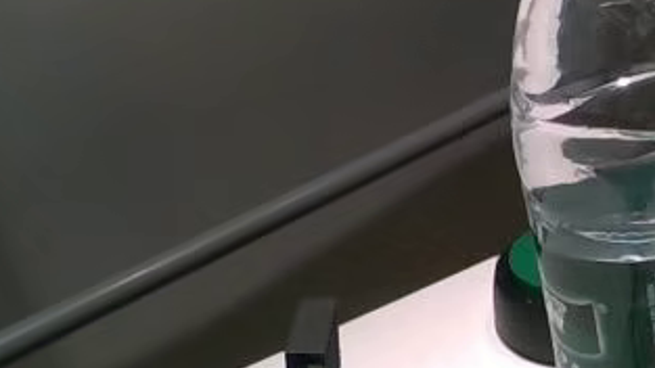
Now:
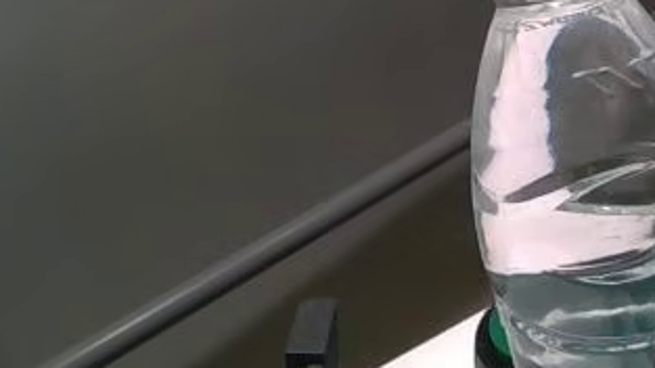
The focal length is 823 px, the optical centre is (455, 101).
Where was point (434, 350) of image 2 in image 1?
[451, 288]
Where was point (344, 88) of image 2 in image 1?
[375, 60]
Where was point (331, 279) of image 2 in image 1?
[352, 244]
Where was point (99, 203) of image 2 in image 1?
[138, 153]
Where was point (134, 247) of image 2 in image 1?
[168, 198]
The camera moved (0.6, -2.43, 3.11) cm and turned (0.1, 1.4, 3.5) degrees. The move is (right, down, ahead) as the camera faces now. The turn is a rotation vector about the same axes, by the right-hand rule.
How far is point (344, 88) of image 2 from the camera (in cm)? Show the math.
Match in image 1: (375, 60)
Lens distortion: small
With the camera's turn undone = (375, 60) rotated by (-0.1, -1.4, -3.5) degrees = (352, 67)
Parallax in y = 67 - 88 = -21 px
Pixels from centre = 67 - 101 = -34 px
Depth = (focal length * move down - pixels from centre * move ahead) / parallax = (823 * (-2.43) - (-34) * 3.11) / (-21) = (-1999.89 - (-105.74)) / (-21) = -1894.15 / (-21) = 90.2 cm
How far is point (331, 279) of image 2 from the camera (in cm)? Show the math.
Match in image 1: (352, 244)
Lens distortion: small
With the camera's turn undone = (352, 244) rotated by (-0.1, -1.4, -3.5) degrees = (340, 253)
Parallax in y = 253 - 279 = -26 px
Pixels from centre = 253 - 101 = 152 px
Depth = (focal length * move down - pixels from centre * move ahead) / parallax = (823 * (-2.43) - 152 * 3.11) / (-26) = (-1999.89 - 472.72) / (-26) = -2472.61 / (-26) = 95.1 cm
